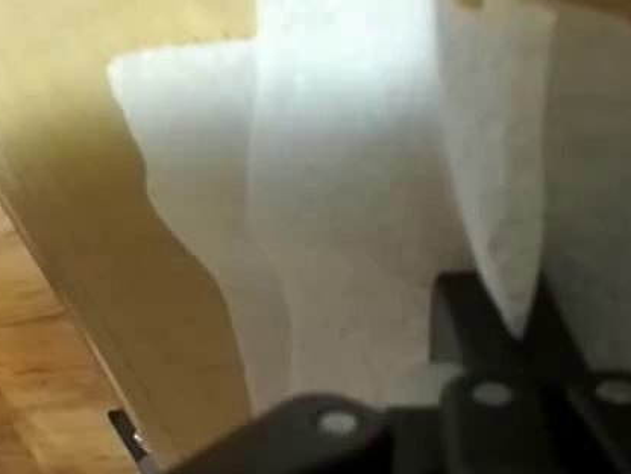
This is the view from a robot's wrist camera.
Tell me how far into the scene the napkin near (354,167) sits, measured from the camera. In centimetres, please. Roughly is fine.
18 centimetres
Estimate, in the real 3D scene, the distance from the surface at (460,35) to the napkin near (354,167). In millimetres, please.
30 millimetres
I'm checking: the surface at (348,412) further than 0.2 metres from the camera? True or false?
false
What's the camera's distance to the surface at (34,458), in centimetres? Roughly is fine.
214 centimetres
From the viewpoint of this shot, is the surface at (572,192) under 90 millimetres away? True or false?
false
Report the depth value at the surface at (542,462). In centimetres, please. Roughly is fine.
11 centimetres
